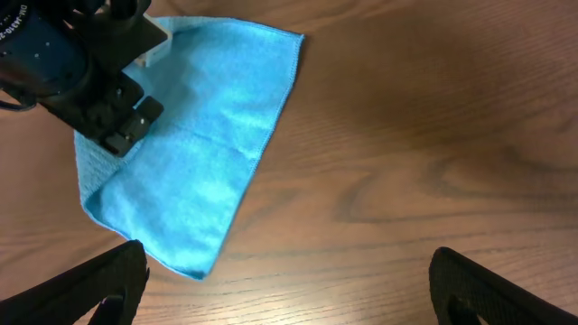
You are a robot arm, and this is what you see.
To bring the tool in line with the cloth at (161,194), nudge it left.
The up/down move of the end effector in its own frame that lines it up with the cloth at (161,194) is 10 cm down.
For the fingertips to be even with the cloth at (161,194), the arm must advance 22 cm.
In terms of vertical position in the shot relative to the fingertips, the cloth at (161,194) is further up.
